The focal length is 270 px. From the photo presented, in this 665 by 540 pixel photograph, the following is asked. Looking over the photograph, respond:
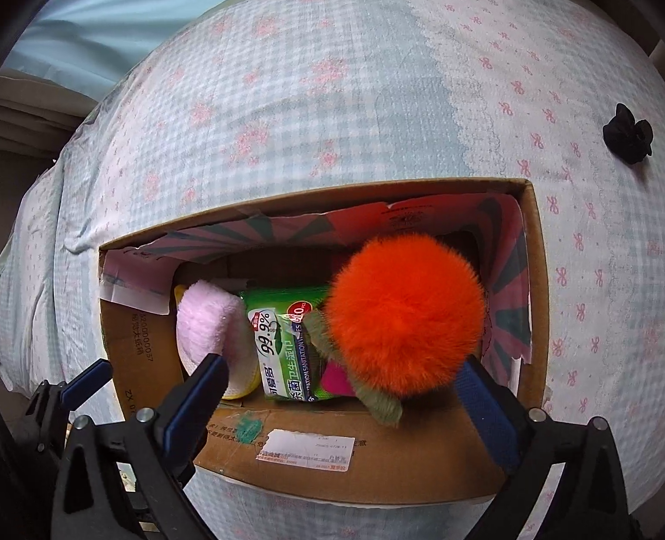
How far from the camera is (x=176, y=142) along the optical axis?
0.903 feet

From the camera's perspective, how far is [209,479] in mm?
250

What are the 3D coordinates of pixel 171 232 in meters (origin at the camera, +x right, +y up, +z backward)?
(-0.106, 0.025, -0.150)

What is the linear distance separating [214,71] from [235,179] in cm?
19.8

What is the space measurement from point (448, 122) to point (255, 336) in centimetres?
23.2

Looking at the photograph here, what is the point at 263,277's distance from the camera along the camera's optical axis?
0.224 meters

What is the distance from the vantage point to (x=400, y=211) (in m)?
0.127

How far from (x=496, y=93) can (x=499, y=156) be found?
0.072 meters

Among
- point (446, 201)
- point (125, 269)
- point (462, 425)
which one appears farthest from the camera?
point (125, 269)

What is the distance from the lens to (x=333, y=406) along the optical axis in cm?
19.8

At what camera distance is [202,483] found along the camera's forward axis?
255 mm

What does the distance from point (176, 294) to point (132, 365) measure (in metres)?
0.086

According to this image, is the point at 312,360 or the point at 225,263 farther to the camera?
the point at 225,263

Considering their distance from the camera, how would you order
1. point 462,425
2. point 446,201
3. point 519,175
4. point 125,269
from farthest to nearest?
point 125,269, point 519,175, point 462,425, point 446,201

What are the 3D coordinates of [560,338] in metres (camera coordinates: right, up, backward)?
(0.193, -0.056, -0.158)

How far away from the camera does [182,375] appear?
0.798 ft

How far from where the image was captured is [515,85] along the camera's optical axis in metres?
0.165

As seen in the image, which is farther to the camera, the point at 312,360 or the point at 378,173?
the point at 378,173

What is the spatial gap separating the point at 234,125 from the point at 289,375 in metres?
0.256

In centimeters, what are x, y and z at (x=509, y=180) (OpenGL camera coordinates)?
(7.6, 4.0, -9.2)

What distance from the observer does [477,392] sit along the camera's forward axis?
85mm

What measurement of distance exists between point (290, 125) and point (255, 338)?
0.635 ft
